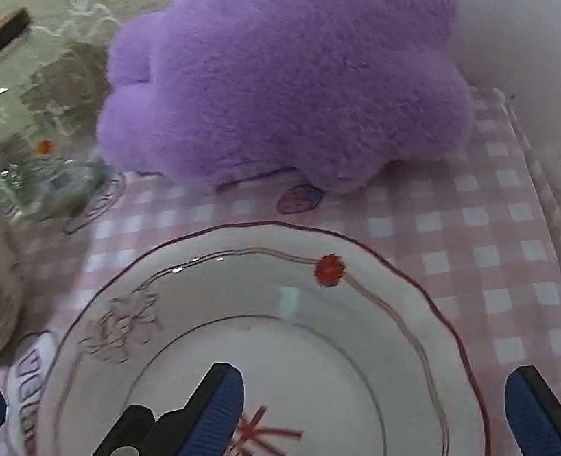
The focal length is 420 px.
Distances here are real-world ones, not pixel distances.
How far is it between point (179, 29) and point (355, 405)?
20.8cm

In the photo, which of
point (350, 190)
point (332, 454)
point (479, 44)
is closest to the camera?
point (332, 454)

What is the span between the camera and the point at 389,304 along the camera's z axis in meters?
0.146

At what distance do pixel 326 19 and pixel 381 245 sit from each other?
113 millimetres

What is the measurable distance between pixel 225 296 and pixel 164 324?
3.1 centimetres

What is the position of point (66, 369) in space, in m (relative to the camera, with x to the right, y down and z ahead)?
(-0.098, 0.058, 0.163)

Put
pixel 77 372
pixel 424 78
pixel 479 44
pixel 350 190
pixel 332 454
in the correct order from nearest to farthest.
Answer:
pixel 332 454, pixel 77 372, pixel 424 78, pixel 350 190, pixel 479 44

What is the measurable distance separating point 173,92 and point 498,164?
0.183 m

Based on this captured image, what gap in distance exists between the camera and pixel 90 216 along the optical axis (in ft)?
0.897

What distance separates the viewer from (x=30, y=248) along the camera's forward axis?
27.4cm

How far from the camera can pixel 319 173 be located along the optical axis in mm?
214

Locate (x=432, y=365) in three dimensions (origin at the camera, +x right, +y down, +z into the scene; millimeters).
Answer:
(49, 45, 127)

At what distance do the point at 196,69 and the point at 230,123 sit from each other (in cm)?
3.5

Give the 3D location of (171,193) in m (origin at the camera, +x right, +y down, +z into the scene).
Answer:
(-0.070, -0.022, 0.262)

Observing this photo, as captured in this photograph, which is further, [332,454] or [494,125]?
[494,125]

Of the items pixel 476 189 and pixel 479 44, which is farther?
pixel 479 44

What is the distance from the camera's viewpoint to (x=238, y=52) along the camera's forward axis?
19.3cm

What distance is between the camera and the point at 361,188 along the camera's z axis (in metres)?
0.224

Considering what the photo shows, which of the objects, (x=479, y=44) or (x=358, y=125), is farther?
(x=479, y=44)

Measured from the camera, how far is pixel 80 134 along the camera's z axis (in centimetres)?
26.2

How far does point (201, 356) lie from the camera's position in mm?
183

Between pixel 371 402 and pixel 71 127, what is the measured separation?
0.245 meters

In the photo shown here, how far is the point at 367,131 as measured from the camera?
0.195 metres
